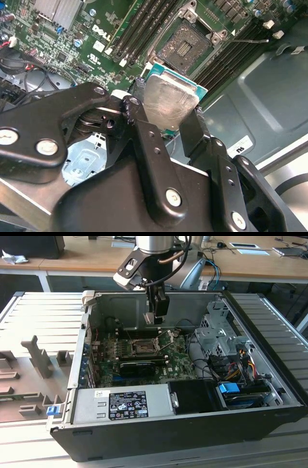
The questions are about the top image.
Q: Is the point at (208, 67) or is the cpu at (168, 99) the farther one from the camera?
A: point at (208, 67)
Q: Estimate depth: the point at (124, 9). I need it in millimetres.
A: 236
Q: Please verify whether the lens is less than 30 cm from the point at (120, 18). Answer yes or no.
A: Yes.
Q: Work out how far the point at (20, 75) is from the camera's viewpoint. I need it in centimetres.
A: 27.5
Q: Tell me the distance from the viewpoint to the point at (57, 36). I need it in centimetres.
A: 25.5
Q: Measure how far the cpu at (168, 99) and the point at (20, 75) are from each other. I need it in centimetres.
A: 24.7
